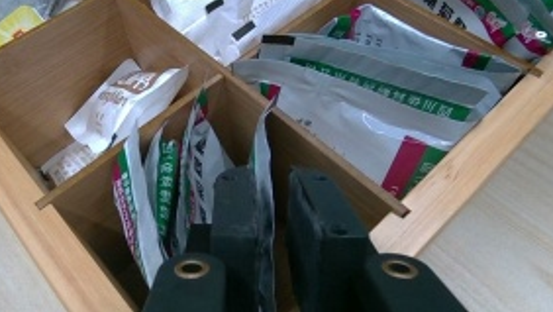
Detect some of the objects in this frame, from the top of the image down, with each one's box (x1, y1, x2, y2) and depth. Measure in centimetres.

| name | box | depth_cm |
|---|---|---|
| white stick packet | [318, 4, 522, 94] | 15.8 |
| white stick packet | [259, 35, 502, 122] | 13.0 |
| white stick packet | [231, 59, 475, 198] | 13.3 |
| white paper packet | [65, 59, 188, 155] | 16.2 |
| white paper packet | [171, 90, 233, 253] | 14.5 |
| white paper packet | [112, 124, 165, 286] | 11.7 |

